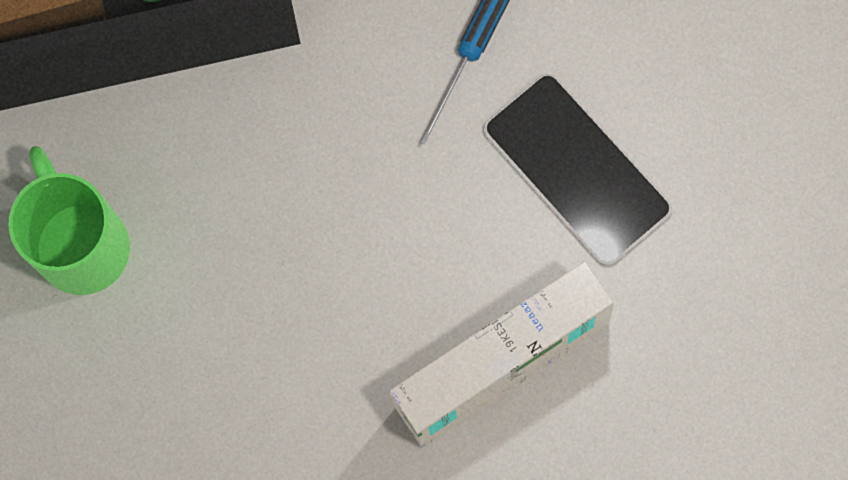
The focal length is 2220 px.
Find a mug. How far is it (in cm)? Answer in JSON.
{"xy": [68, 230], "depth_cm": 175.8}
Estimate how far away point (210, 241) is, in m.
1.76
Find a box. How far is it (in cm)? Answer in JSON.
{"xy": [503, 354], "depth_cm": 163.3}
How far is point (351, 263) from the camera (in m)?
1.75
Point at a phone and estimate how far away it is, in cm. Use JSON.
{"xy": [577, 169], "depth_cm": 174.8}
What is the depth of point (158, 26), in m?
1.67
